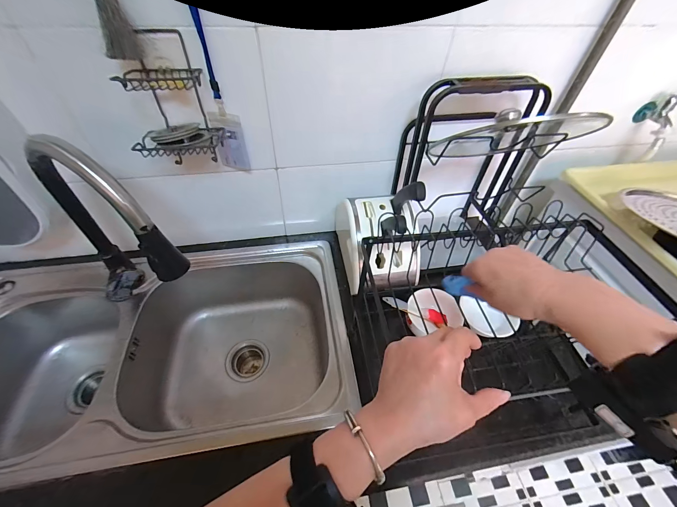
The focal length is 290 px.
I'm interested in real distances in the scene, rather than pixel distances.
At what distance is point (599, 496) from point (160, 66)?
6.046 ft

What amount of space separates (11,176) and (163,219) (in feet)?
0.781

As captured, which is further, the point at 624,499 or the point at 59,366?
the point at 624,499

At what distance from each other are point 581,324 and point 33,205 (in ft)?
2.758

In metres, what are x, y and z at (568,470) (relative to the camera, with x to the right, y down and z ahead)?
(0.883, 0.835, 1.123)

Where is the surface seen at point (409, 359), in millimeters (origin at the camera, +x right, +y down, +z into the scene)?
(64, 95, 263)

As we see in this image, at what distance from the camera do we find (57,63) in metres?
0.473

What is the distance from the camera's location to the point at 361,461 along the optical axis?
23.2 cm

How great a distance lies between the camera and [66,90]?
1.609 ft

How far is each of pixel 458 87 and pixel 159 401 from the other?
2.859 ft

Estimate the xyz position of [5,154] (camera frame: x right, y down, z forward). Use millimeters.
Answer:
(-571, -169, 502)

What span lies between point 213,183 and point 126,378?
45.9 cm

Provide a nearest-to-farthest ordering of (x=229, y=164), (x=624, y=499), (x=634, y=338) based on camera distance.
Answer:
(x=634, y=338) < (x=229, y=164) < (x=624, y=499)

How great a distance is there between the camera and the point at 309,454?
0.245 metres

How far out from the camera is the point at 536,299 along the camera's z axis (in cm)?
26.6

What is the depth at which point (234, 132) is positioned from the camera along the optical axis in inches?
22.37

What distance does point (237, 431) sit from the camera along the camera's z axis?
494 millimetres

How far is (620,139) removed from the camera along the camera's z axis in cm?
78.1

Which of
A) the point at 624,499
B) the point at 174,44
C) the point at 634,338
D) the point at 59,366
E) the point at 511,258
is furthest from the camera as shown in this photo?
the point at 624,499

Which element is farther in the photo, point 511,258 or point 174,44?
point 174,44

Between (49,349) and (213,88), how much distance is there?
730mm

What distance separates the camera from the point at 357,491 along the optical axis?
0.754 ft
